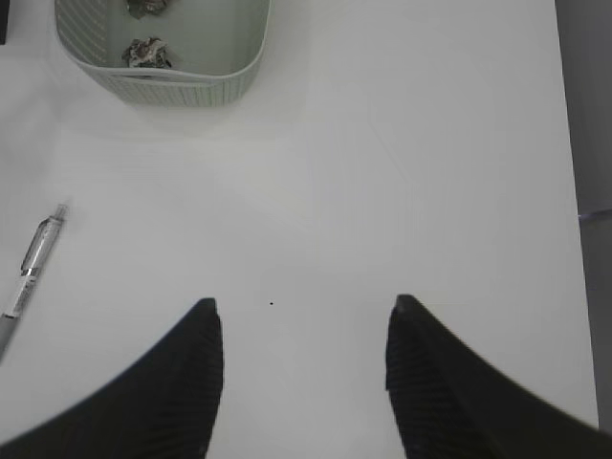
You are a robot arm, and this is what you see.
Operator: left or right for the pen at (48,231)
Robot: left
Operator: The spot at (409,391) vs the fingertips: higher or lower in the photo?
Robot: lower
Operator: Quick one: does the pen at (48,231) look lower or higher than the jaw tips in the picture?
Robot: higher
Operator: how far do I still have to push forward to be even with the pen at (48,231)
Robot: approx. 26.0 cm
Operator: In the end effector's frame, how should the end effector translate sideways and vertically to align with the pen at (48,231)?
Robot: 21.0 cm to the left, 10.7 cm down
